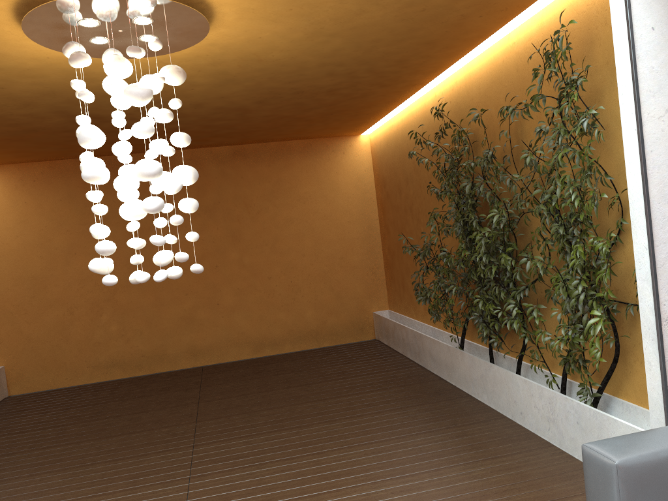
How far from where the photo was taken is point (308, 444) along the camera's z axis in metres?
4.55

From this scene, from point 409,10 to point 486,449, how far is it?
9.88ft

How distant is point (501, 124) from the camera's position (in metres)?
4.67

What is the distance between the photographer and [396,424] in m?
4.77

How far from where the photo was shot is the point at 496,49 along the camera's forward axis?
461 cm

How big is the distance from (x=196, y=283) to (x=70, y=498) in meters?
4.16

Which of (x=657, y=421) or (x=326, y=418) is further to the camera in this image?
(x=326, y=418)

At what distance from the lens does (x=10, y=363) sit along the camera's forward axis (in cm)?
755

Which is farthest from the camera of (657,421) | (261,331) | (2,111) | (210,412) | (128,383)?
(261,331)

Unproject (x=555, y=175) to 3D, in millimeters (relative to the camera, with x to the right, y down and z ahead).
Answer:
(1546, -526, 4037)

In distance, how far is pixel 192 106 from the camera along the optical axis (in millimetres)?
5573

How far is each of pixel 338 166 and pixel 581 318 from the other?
5.27m

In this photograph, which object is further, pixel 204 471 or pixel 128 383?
pixel 128 383

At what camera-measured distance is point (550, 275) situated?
4.25 meters

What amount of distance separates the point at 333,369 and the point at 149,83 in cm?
441

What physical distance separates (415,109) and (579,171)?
10.9ft

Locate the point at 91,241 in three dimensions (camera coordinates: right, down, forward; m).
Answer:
(-3.25, -0.13, 7.74)

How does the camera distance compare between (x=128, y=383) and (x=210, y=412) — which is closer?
(x=210, y=412)

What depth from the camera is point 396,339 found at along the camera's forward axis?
745cm

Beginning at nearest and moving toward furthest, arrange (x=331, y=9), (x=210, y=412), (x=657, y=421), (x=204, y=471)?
1. (x=657, y=421)
2. (x=331, y=9)
3. (x=204, y=471)
4. (x=210, y=412)

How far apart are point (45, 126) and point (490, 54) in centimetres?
425

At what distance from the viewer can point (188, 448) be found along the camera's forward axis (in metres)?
4.77

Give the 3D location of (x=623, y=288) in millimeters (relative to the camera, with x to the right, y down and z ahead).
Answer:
(1748, 231, 3495)
